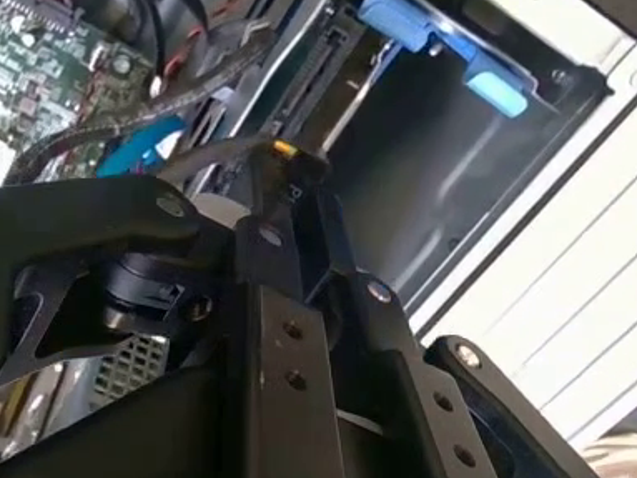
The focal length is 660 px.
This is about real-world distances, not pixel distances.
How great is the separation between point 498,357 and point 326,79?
297 mm

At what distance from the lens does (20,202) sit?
0.090m

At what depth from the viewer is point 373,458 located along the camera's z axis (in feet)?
0.299

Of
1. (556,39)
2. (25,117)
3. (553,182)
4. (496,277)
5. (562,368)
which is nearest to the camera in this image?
(556,39)

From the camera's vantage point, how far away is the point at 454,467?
0.085 m

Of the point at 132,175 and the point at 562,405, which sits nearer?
the point at 132,175

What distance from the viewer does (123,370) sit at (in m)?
0.249

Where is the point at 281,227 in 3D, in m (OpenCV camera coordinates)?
(-0.007, -0.002, 0.129)

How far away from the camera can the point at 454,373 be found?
0.117 metres

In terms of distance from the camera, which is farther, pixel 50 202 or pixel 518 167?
pixel 518 167

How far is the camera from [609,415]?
1.506 feet

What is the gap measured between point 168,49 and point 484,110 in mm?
148

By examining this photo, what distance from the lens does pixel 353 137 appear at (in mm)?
285

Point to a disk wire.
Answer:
[283, 150]

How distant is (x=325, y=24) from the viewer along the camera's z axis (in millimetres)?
159

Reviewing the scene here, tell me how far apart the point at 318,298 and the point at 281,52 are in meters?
0.068

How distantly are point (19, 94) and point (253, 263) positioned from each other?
9.05 inches

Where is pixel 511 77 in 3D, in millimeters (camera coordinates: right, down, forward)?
(47, -39, 164)
